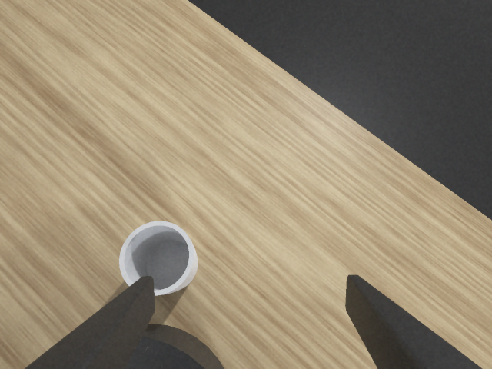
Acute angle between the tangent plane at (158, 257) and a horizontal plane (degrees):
0
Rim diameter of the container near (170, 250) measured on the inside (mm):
30
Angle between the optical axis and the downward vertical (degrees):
20
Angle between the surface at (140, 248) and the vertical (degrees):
1
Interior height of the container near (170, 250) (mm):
40
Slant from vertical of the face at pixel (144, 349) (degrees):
90
